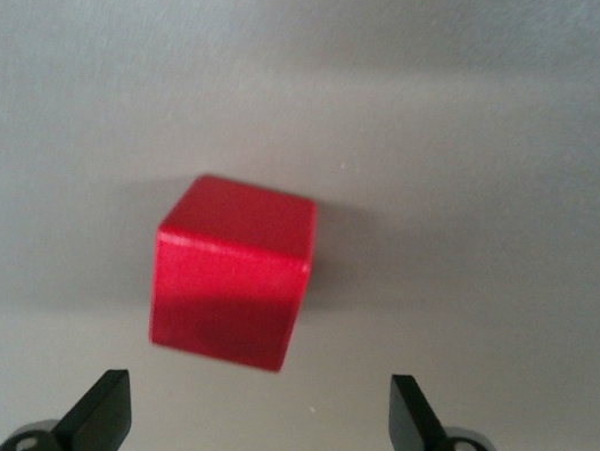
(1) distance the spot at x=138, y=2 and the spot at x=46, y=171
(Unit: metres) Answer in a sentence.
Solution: The vector from the spot at x=138, y=2 to the spot at x=46, y=171 has a length of 0.083 metres.
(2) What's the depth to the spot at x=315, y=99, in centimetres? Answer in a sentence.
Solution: In camera coordinates, the spot at x=315, y=99 has a depth of 16.7 centimetres.
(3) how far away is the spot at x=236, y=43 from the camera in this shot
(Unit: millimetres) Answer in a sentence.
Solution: From where the picture was taken, the spot at x=236, y=43 is about 159 millimetres away.
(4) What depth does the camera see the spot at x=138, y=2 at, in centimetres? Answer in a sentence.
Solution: The spot at x=138, y=2 sits 15.5 centimetres from the camera.
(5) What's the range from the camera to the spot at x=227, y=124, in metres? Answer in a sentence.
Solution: The camera sees the spot at x=227, y=124 at a depth of 0.173 metres.
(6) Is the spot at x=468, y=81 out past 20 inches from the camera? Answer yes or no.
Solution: No.
